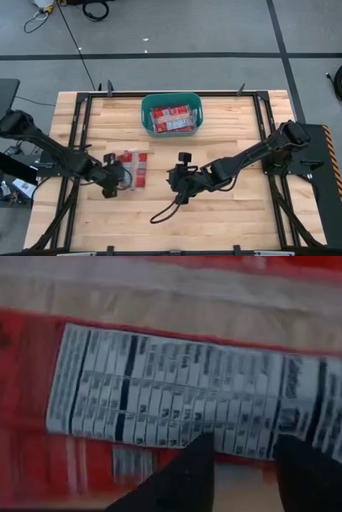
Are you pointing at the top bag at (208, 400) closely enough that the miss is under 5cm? yes
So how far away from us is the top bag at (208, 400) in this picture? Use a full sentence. The top bag at (208, 400) appears at a camera distance of 11cm.
